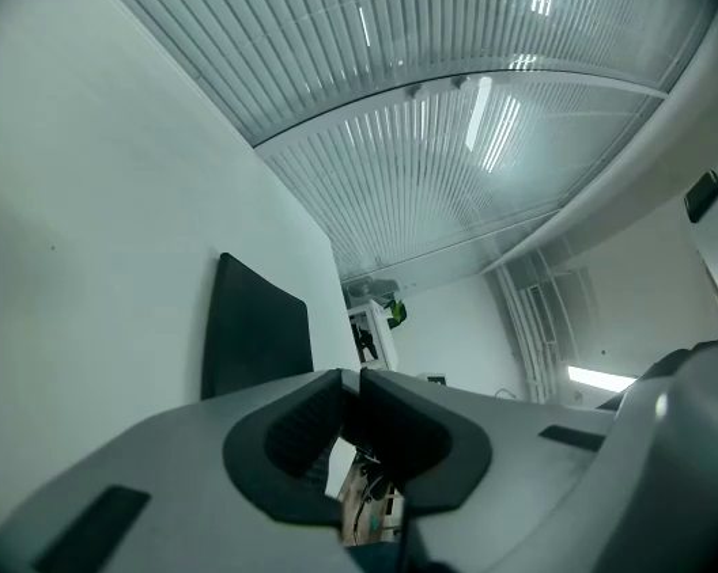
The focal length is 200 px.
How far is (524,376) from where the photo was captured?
344.6 cm

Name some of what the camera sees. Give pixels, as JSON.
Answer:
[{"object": "notebook", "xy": [256, 330]}]

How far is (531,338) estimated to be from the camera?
3.157 meters

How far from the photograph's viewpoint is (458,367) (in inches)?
148.83

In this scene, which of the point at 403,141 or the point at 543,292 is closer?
the point at 403,141

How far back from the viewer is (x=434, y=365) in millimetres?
3879

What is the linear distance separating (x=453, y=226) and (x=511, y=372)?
4027 millimetres

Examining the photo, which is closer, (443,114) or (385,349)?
(443,114)

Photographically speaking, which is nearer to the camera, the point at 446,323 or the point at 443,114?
the point at 443,114

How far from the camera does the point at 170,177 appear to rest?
0.155 meters

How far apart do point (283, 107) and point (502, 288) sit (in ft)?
14.041

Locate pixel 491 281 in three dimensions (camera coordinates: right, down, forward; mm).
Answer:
(2608, -70, 3667)

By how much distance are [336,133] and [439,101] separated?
10.78 inches

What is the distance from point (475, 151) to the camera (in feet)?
1.950

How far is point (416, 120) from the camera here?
42.4cm

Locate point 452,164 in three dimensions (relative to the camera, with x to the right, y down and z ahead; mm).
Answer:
(348, -445, 651)

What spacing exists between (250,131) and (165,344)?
400mm

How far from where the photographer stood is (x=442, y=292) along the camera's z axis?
3.876 metres
